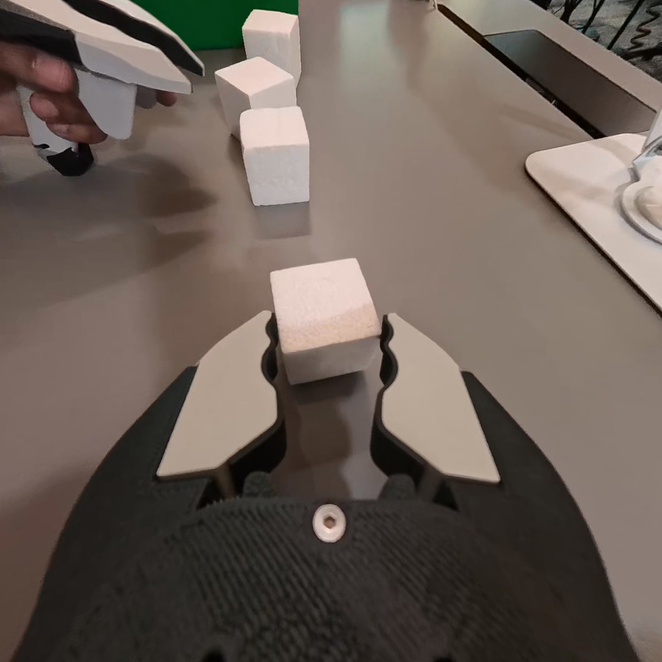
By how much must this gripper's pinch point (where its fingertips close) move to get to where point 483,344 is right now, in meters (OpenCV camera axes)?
(0.105, 0.016, 0.046)

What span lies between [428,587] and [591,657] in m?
0.021

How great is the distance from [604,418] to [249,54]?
0.444 m

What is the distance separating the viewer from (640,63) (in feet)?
6.260

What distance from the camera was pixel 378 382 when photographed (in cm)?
17.7

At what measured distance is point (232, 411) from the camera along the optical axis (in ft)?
0.251

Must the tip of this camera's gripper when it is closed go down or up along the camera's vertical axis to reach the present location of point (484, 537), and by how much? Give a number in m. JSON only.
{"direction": "down", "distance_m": 0.044}

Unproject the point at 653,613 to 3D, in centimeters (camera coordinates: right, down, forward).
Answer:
(15.4, 13.5, 13.3)

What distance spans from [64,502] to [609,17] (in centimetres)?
402.7

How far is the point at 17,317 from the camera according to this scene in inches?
7.32

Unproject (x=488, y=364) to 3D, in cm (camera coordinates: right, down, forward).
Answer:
(10.5, 2.3, 18.5)

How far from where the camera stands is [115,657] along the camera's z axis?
3.7 cm

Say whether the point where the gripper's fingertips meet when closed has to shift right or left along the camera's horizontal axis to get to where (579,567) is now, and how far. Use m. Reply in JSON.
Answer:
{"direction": "right", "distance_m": 0.044}

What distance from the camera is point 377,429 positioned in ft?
0.244

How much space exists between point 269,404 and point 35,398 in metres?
0.179

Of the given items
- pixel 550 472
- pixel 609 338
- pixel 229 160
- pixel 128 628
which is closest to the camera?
pixel 128 628

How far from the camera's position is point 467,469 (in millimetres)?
64

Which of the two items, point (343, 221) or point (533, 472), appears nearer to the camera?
point (533, 472)

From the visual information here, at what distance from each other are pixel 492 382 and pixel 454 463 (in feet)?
0.450

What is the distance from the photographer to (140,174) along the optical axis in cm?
25.1

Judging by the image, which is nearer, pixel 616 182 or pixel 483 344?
pixel 483 344

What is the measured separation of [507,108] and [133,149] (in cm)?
40.4

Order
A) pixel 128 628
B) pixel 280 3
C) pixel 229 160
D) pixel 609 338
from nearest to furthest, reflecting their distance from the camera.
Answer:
1. pixel 128 628
2. pixel 609 338
3. pixel 229 160
4. pixel 280 3

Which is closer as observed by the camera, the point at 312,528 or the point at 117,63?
the point at 312,528

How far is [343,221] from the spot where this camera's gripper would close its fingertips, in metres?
0.125

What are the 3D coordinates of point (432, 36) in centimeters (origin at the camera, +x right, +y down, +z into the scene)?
(14.5, -42.1, 39.6)

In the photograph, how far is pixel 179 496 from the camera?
0.189ft
